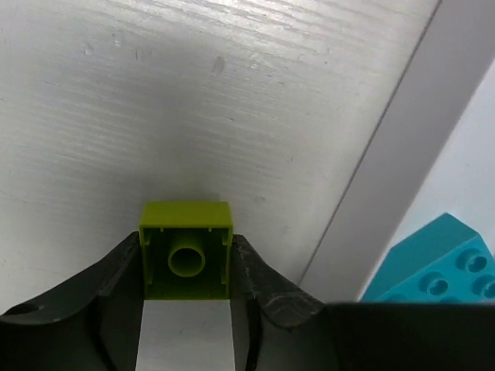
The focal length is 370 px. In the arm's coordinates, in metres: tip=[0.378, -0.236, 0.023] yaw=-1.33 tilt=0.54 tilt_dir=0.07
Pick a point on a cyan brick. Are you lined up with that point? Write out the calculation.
Cyan brick: at (444, 263)
Spot straight below the gripper: (188, 242)
Offset right in the picture ≈ 0.098 m
Offset up in the picture ≈ -0.004 m
Picture right, in the arm's axes = (cos(yaw), sin(yaw)) = (cos(-1.33), sin(-1.33)) = (0.238, -0.971)
Picture up, in the arm's axes = (-sin(yaw), cos(yaw)) = (0.971, 0.238)
Move = offset right · picture right + offset up · picture up = 0.098 · (0.238, -0.971) + (-0.004) · (0.971, 0.238) = (0.019, -0.096) m
Target = tip + move = (0.378, -0.236) + (0.019, -0.096) = (0.397, -0.332) m
Distance to move = √(0.019² + (-0.096)²) = 0.098 m
Lined up (within 0.02 m)? 0.098 ≥ 0.02, so no
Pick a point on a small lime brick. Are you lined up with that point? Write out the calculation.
Small lime brick: at (185, 218)
Spot straight below the gripper: (188, 242)
Offset right in the picture ≈ -0.001 m
Offset up in the picture ≈ 0.017 m
Picture right, in the arm's axes = (cos(yaw), sin(yaw)) = (cos(-1.33), sin(-1.33)) = (0.238, -0.971)
Picture up, in the arm's axes = (-sin(yaw), cos(yaw)) = (0.971, 0.238)
Move = offset right · picture right + offset up · picture up = -0.001 · (0.238, -0.971) + 0.017 · (0.971, 0.238) = (0.016, 0.005) m
Target = tip + move = (0.378, -0.236) + (0.016, 0.005) = (0.394, -0.231) m
Distance to move = √(0.016² + 0.005²) = 0.017 m
Lined up (within 0.02 m)? 0.017 < 0.02, so yes
